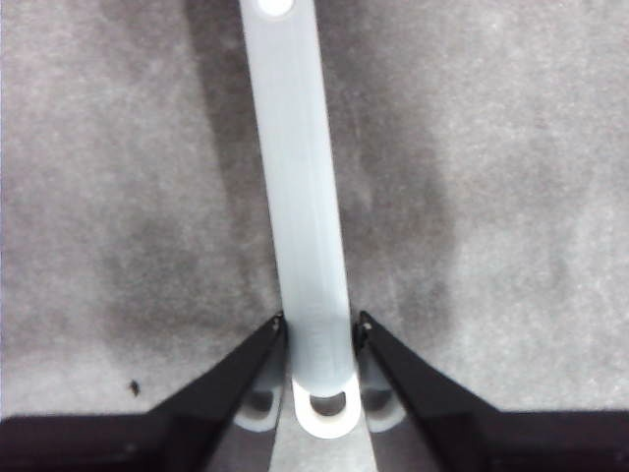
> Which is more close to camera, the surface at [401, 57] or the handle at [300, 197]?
the handle at [300, 197]
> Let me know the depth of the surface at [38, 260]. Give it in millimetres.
124 mm
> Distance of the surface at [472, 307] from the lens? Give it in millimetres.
142 mm
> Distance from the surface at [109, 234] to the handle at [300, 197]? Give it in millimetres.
57 mm
